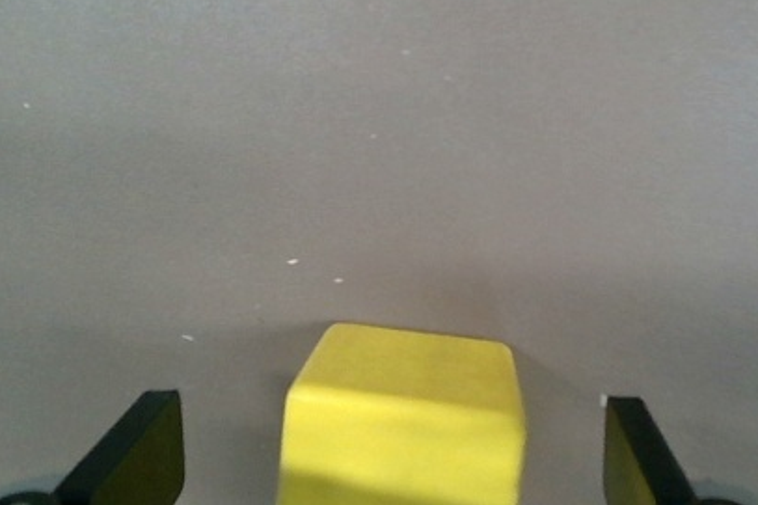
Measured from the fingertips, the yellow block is 2.1 cm away.
